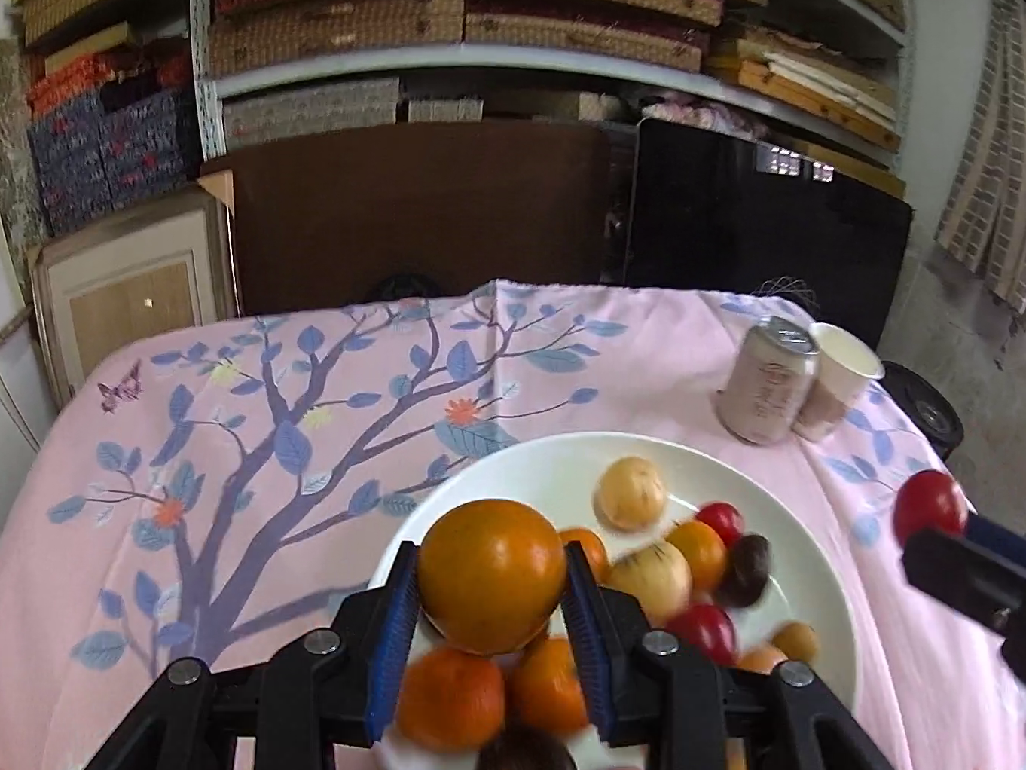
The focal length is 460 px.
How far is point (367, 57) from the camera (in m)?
0.67
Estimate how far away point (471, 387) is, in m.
0.36
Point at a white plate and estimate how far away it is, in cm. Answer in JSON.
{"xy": [548, 473], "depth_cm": 27.1}
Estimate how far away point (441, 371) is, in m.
0.37
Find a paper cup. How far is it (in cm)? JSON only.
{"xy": [849, 365], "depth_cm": 28.6}
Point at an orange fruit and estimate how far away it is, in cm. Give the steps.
Location: (493, 562)
Edges: (417, 577), (565, 577)
Size in pixels = 565 − 417 = 148 px
Actual size ≈ 3.5 cm
Depth = focal length × actual size / size in pixels = 460 × 3.5 / 148 = 10.9 cm
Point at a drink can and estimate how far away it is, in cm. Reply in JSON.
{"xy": [774, 371], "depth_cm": 28.6}
